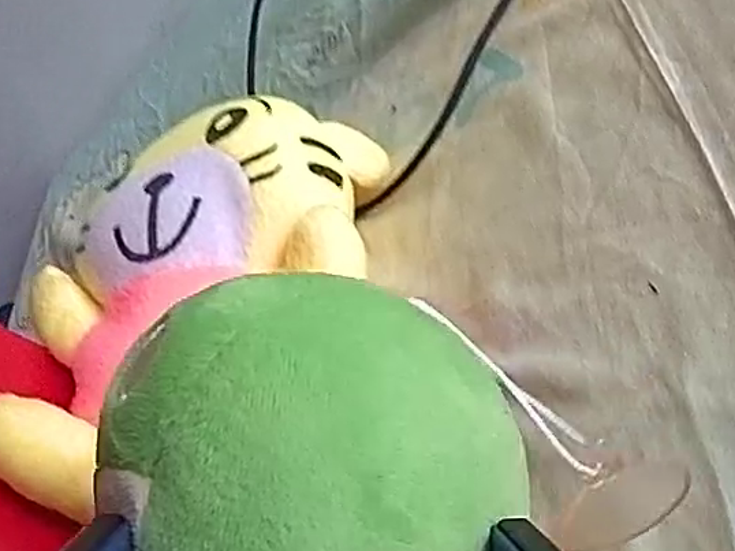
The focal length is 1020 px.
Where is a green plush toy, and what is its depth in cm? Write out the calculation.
Location: (309, 451)
Edge pixels: (134, 527), (486, 546)
Span in the image = √((486 − 134)² + (546 − 527)²) = 353 px
Actual span ≈ 4.6 cm
Depth = focal length × actual span ÷ span in the image = 1020 × 4.6 ÷ 353 = 13.3 cm
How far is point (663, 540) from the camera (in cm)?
21.7
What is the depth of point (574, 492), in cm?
24.6
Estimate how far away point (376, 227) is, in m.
0.383
